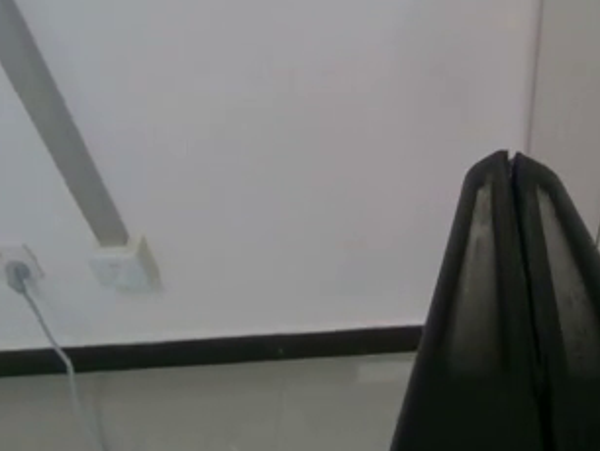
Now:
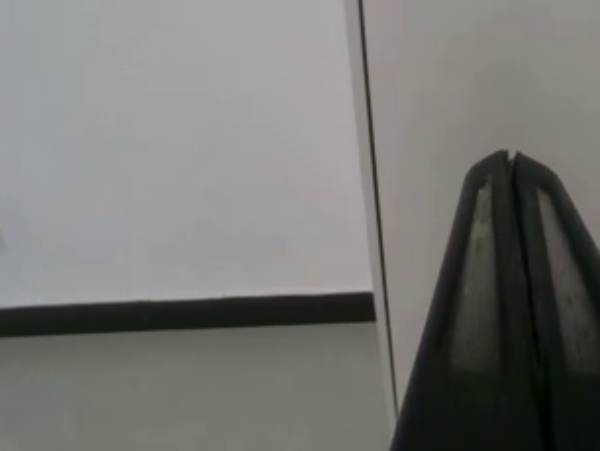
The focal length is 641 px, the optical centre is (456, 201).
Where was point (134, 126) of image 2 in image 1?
[302, 179]
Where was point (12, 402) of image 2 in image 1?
[169, 431]
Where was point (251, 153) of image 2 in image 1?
[405, 200]
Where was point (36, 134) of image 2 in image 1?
[212, 188]
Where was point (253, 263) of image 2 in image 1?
[390, 297]
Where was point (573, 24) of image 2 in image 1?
out of view
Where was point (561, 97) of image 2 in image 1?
out of view
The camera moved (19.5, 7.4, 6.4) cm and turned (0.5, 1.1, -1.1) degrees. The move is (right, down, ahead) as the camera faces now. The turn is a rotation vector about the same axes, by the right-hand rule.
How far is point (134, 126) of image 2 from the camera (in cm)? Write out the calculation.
Match in image 1: (302, 179)
Lens distortion: small
Corrected for the turn = (302, 179) rotated by (-0.5, -1.1, 1.1) degrees = (289, 181)
Disparity in x = 289 − 134 = 155 px
Pixels from centre = 289 − 456 = -167 px
Depth = (focal length × move right − pixels from centre × move ahead) ÷ disparity = (641 × 19.5 − (-167) × 6.4) ÷ 155 = (12499.5 − (-1068.8)) ÷ 155 = 13568.3 ÷ 155 = 87.5 cm
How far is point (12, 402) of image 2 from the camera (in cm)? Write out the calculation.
Match in image 1: (169, 431)
Lens distortion: small
Corrected for the turn = (169, 431) rotated by (-0.5, -1.1, 1.1) degrees = (149, 434)
Disparity in x = 149 − 12 = 137 px
Pixels from centre = 149 − 456 = -307 px
Depth = (focal length × move right − pixels from centre × move ahead) ÷ disparity = (641 × 19.5 − (-307) × 6.4) ÷ 137 = (12499.5 − (-1964.8)) ÷ 137 = 14464.3 ÷ 137 = 105.6 cm
